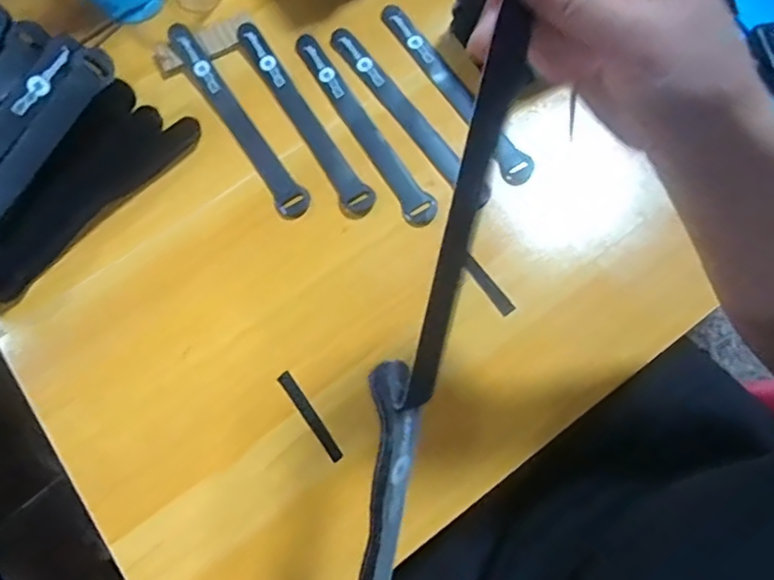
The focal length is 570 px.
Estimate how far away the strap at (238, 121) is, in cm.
46.2
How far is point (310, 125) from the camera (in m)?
0.460
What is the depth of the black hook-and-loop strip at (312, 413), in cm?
39.8
